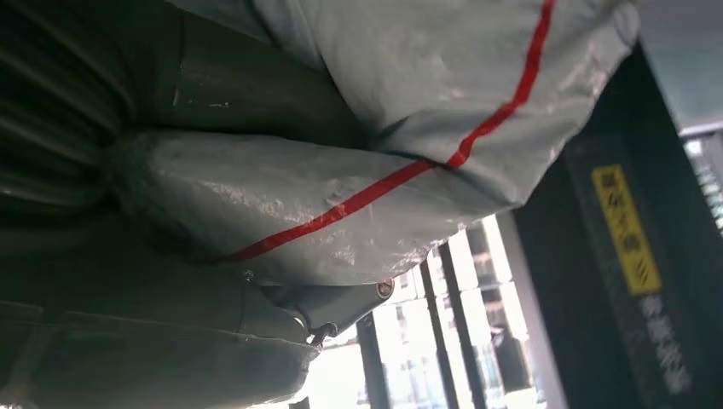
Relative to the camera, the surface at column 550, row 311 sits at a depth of 0.243m.
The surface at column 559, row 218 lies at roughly 0.259m from the camera.
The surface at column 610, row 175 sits 0.264m from the camera.
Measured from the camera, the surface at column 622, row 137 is 0.270m away.
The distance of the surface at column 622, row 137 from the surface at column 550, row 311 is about 0.142m.
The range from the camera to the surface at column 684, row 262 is 0.246m.
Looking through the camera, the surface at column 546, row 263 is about 0.252m away.
